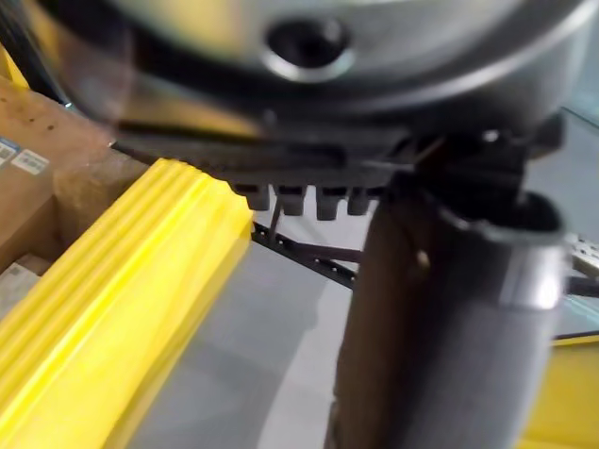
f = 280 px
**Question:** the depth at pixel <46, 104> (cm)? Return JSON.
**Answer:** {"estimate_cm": 46.4}

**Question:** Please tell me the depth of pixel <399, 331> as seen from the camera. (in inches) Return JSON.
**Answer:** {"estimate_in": 2.1}

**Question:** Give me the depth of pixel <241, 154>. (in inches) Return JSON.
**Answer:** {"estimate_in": 2.4}

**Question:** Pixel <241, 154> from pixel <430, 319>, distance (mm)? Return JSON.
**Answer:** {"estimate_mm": 49}

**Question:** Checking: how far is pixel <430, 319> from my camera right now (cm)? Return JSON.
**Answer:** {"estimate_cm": 4.8}

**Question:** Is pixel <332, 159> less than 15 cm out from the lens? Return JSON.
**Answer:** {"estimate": true}

